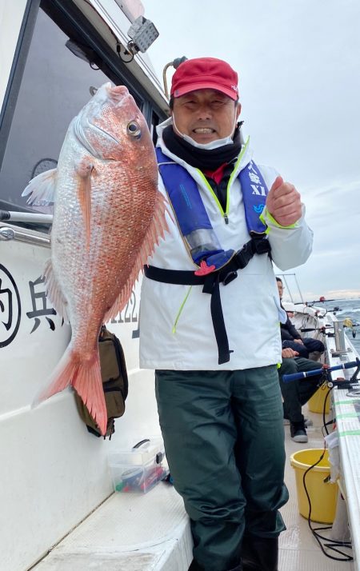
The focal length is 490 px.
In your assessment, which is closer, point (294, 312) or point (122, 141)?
point (122, 141)

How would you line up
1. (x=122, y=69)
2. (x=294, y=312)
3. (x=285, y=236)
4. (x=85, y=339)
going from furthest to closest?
1. (x=294, y=312)
2. (x=122, y=69)
3. (x=285, y=236)
4. (x=85, y=339)

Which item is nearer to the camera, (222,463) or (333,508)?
(222,463)

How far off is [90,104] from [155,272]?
789 mm

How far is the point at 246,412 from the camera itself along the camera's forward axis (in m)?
2.12

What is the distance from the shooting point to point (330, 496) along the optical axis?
10.9 feet

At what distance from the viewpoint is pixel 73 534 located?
2.16m

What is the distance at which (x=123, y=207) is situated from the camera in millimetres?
1479

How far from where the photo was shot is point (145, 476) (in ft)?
8.61

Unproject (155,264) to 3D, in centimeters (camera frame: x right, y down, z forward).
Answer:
(-10, -9, 208)

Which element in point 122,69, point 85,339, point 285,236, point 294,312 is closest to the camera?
point 85,339

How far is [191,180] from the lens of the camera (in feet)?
7.06

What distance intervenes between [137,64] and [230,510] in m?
2.59

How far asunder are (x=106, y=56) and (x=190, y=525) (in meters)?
2.54

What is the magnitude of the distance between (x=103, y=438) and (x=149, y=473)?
0.35 metres

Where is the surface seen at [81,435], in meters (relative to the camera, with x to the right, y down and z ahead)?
(-0.47, 0.72, 2.33)

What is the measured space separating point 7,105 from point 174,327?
109cm

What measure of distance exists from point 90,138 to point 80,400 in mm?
1321

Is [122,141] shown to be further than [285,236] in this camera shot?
No

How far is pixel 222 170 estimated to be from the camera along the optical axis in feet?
7.46

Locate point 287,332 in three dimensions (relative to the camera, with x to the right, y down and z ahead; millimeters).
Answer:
(1558, 678, 7039)

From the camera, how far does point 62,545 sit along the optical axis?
6.77 feet

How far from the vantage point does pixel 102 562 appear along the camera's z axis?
1.92 meters
